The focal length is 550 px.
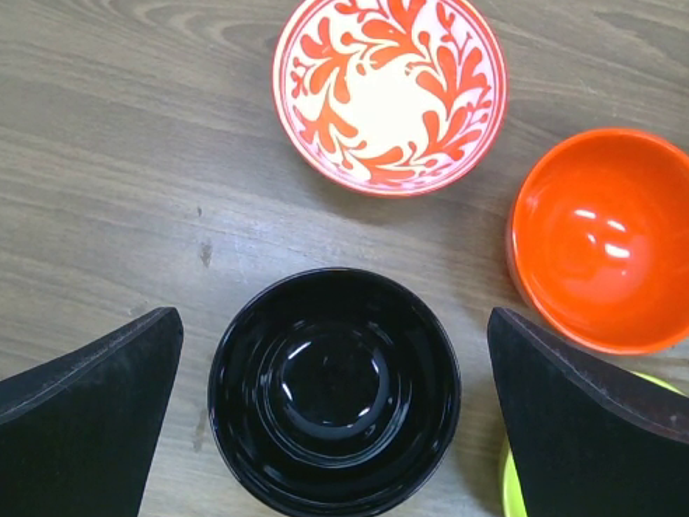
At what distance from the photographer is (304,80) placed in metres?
0.287

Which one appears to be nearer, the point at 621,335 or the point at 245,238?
the point at 621,335

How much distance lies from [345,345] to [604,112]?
0.211 metres

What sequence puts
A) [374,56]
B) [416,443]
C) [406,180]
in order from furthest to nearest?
[374,56] → [406,180] → [416,443]

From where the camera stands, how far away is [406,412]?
0.273m

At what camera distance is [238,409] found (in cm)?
25.4

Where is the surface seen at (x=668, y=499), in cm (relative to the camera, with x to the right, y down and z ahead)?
(3.9, 2.9, 6.4)

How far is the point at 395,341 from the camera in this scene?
278mm

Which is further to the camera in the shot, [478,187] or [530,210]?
[478,187]

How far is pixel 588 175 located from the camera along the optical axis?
11.32 inches

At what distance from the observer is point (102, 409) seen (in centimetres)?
10.6

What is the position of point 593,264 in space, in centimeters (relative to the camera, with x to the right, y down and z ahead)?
(13.4, 0.3, 29.1)

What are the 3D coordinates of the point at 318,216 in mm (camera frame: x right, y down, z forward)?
(-15, -24, 312)

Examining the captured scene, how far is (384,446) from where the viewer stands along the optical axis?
0.892 feet

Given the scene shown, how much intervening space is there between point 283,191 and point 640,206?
19.6cm

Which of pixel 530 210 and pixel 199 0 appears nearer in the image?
pixel 530 210

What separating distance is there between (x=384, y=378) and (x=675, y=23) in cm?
28.8

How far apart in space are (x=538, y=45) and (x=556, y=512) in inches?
11.84

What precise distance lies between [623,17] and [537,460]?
0.326 meters

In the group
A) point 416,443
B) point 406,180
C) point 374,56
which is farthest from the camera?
point 374,56

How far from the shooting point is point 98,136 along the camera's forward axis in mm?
310

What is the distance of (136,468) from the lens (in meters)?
0.123

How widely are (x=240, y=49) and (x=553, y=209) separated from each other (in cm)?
20.0
